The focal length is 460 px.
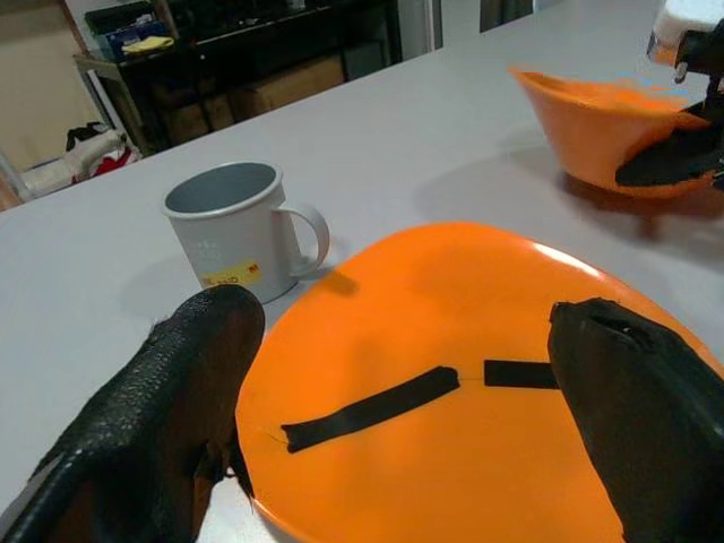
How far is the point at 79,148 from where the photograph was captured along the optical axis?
1491 mm

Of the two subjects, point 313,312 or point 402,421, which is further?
point 313,312

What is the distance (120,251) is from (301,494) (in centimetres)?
31.4

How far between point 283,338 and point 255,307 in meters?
0.169

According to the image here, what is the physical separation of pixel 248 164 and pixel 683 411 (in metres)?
0.303

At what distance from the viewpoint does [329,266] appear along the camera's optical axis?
33.8 centimetres

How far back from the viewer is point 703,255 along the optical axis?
287mm

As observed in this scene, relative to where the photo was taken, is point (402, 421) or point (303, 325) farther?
point (303, 325)

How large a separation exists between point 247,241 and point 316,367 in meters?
0.088

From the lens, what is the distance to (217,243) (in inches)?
10.89

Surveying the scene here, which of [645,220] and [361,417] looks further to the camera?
[645,220]

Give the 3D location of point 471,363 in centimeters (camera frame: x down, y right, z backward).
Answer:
(4.6, 5.3, -23.9)

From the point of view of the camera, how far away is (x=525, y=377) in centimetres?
22.5

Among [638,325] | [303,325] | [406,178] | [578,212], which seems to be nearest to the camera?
[638,325]

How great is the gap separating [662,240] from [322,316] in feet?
0.750

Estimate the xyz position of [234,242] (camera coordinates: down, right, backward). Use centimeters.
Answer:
(-1.9, -8.0, -27.8)

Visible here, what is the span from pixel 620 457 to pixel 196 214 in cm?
24.4

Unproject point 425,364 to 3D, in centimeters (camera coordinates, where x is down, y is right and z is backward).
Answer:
(4.8, 3.1, -24.4)

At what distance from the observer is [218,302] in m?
0.086

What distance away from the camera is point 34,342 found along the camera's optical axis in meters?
0.323

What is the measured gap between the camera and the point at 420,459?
0.659 ft

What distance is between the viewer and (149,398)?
6.1cm

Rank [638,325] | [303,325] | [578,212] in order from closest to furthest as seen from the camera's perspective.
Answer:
1. [638,325]
2. [303,325]
3. [578,212]
